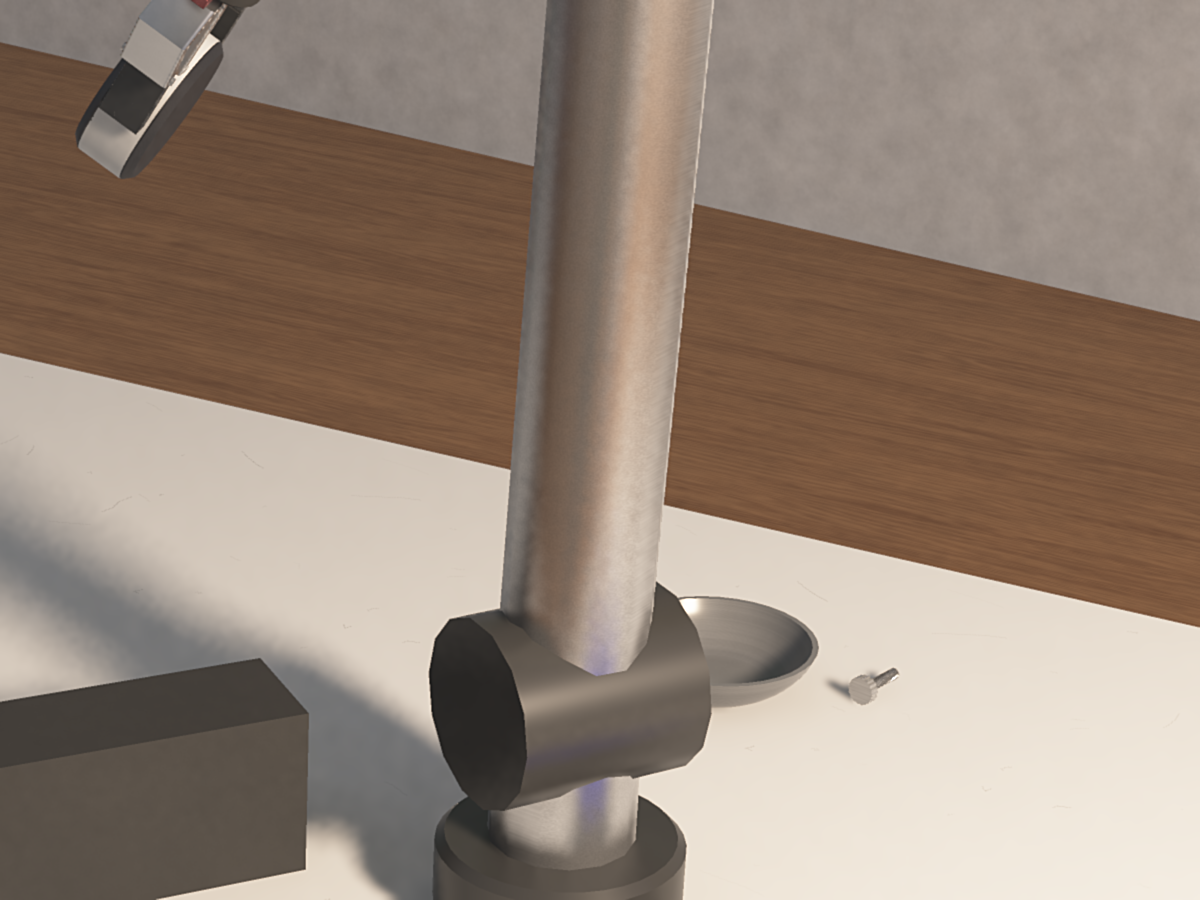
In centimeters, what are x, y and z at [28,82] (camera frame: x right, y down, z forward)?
(-91.7, -58.9, 513.6)

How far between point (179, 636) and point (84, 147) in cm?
24.8

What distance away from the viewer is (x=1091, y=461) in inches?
153.10

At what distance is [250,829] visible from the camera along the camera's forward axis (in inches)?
53.98

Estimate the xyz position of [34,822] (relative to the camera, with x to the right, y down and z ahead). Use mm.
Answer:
(-233, 154, 1321)

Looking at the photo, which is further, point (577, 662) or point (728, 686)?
point (728, 686)

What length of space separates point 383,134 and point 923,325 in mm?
1074

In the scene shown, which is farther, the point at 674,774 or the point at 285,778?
the point at 674,774

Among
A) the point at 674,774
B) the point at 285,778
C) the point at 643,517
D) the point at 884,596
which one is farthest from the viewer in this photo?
the point at 884,596

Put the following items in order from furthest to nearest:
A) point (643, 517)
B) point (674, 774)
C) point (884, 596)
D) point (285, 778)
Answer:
point (884, 596) > point (674, 774) > point (285, 778) > point (643, 517)

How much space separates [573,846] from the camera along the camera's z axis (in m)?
1.330

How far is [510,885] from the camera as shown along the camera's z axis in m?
1.321

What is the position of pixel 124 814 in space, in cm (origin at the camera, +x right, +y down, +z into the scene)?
(-19.9, 15.2, 133.9)

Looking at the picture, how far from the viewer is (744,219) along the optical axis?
4.684 m

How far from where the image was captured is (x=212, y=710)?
1.361 m

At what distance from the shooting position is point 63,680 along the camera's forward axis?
1.546m

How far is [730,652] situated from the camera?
160.2 cm

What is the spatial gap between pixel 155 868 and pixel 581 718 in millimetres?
203

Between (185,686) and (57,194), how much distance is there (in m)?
3.330

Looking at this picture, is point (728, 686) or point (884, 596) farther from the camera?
point (884, 596)

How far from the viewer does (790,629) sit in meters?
1.594

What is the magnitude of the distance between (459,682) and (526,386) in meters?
0.139

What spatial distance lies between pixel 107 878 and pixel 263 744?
0.086 meters
